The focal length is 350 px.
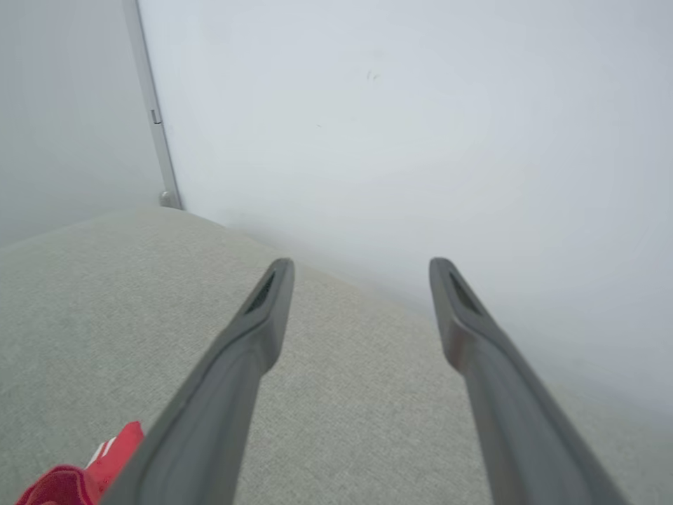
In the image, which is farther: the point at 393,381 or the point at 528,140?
the point at 528,140

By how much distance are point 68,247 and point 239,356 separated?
0.585 metres

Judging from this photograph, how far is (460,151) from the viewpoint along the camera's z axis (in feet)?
1.540

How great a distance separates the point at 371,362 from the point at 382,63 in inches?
16.51

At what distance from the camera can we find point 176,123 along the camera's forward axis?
91.0 cm

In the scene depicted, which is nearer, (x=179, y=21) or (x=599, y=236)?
(x=599, y=236)

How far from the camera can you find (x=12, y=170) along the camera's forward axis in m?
0.740

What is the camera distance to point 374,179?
581 mm

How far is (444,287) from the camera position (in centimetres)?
9.1

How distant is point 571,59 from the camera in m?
0.355

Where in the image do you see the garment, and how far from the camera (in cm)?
(87, 474), 19.2 cm

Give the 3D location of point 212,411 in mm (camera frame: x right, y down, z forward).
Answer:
(-22, 29, 63)

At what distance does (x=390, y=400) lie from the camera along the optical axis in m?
0.304

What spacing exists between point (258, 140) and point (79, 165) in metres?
0.460

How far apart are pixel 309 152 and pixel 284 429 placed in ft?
1.645

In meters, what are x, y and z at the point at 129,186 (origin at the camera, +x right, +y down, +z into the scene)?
(-0.557, -0.177, 0.946)

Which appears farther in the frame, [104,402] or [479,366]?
[104,402]

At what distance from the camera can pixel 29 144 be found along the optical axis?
0.746m
